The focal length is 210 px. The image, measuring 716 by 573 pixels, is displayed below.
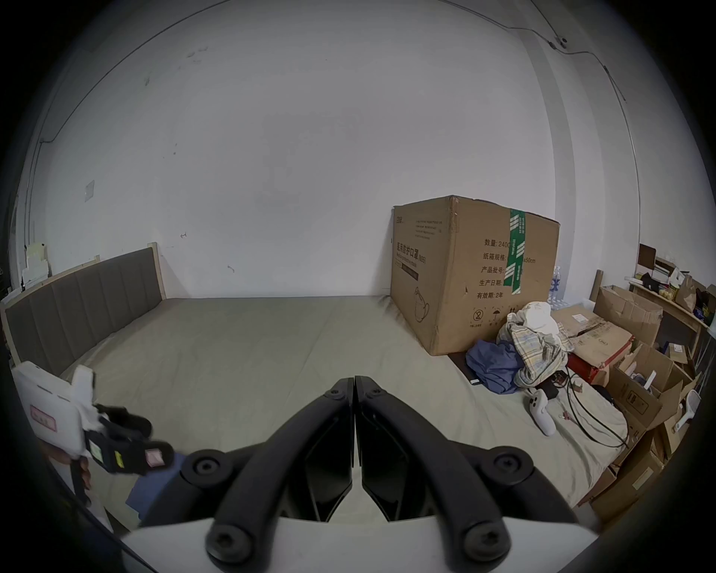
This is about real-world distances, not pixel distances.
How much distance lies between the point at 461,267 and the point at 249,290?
1.097 metres

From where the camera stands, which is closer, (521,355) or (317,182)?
(521,355)

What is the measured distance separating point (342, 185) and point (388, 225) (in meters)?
0.327

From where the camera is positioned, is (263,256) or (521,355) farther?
(263,256)

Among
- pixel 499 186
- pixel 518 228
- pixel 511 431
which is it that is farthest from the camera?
pixel 499 186

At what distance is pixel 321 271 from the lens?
1.153 metres

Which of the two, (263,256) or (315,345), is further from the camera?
(263,256)

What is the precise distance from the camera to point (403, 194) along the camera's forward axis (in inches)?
42.10

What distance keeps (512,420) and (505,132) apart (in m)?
1.652

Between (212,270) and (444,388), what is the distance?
1.294m

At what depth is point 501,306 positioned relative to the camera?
24.26 inches

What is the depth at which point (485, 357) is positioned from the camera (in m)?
0.540

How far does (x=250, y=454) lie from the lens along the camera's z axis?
49 millimetres

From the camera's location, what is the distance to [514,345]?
19.10 inches

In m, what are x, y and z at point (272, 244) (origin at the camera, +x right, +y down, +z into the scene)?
(-0.463, -0.230, 1.077)

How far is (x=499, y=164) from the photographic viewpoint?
104.6 cm

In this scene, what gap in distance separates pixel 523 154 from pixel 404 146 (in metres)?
0.970

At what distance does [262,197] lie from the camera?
994 mm

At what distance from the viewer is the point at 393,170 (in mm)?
1022

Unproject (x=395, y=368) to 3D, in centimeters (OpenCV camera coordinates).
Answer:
(10.9, 23.8, 58.6)

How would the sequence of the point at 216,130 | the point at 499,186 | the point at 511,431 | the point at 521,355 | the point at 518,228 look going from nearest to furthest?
the point at 511,431 → the point at 521,355 → the point at 518,228 → the point at 216,130 → the point at 499,186

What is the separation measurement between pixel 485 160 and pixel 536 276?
2.921 feet

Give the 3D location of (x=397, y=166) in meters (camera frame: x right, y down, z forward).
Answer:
(0.214, -0.653, 1.017)
